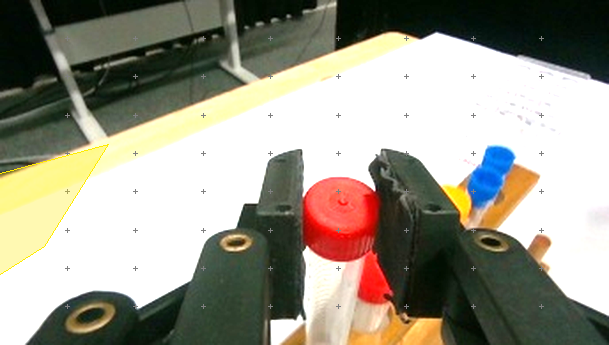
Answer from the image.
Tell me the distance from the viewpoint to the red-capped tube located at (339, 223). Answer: I'd say 86 mm.
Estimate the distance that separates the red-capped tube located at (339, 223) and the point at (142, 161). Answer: It comes to 375 mm.
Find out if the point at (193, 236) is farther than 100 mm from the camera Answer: yep
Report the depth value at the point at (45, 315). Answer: I'd say 274 mm.
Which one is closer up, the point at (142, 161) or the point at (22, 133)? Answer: The point at (142, 161) is in front.
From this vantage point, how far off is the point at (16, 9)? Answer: About 1663 mm from the camera.
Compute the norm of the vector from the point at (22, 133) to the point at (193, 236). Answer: Around 1650 mm, point to point.
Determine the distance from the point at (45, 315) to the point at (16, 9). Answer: Somewhere around 1934 mm.
